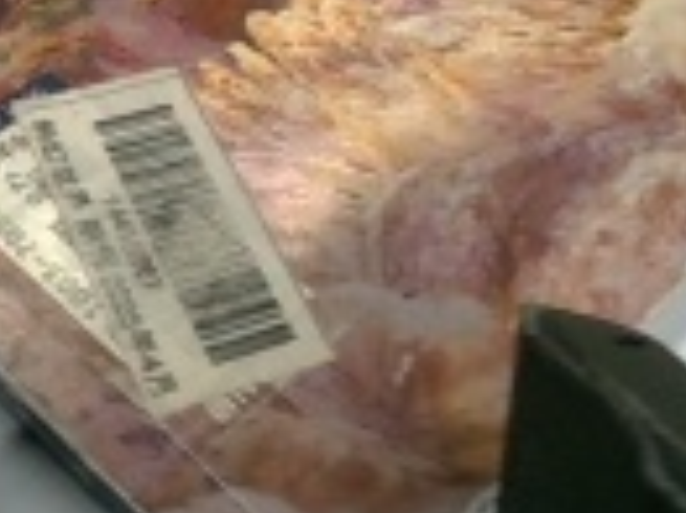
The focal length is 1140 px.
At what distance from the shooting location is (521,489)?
0.094m

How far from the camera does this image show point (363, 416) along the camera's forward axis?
113 millimetres

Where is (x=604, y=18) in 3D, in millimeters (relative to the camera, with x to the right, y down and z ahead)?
(31, -29, 148)

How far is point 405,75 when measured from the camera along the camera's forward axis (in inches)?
5.36

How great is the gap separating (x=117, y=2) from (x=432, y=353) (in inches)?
2.17

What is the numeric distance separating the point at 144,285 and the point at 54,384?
0.046 ft

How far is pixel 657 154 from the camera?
0.138 meters

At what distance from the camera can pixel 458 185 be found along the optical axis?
129mm

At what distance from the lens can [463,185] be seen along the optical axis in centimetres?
12.9

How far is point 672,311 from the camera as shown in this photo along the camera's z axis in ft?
0.428

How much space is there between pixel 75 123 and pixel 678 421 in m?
0.071

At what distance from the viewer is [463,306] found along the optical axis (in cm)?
12.1

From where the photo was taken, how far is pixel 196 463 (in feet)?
0.351

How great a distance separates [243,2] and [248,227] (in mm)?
32

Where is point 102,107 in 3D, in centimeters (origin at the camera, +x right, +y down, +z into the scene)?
(-2.7, -1.6, 12.4)

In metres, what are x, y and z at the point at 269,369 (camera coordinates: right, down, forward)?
(-0.008, 0.011, 0.113)
